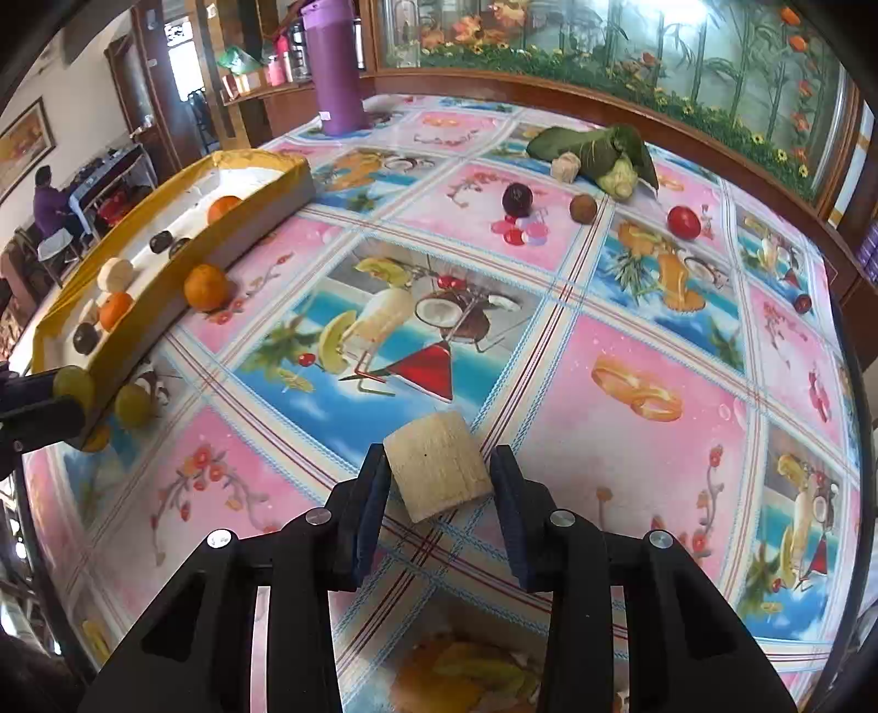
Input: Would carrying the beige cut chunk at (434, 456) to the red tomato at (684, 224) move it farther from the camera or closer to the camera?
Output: Farther.
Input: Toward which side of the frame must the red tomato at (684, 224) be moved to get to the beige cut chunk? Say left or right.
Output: Left.
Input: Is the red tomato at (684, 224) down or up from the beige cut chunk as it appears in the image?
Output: Up.
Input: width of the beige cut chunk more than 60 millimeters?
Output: No.
